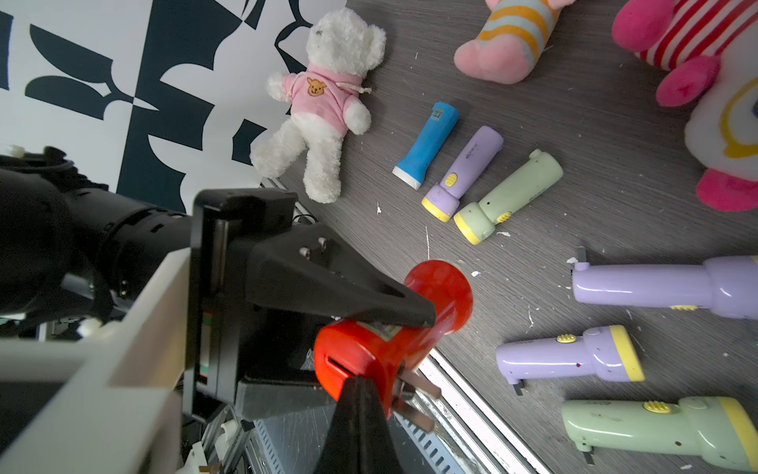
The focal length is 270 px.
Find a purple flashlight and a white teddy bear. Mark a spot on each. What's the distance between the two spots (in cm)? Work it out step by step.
Purple flashlight: pixel (440, 201), depth ≈ 35.2 cm
White teddy bear: pixel (346, 45), depth ≈ 43.2 cm
Difference in the image plane ≈ 28.1 cm
Depth difference = 43.2 - 35.2 = 8.0 cm
Straight-line distance = √(difference in the image plane² + depth difference²) = √(28.1² + 8.0²) = 29.2 cm
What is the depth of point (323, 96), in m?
0.461
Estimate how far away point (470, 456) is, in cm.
35.2
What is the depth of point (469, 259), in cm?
36.7
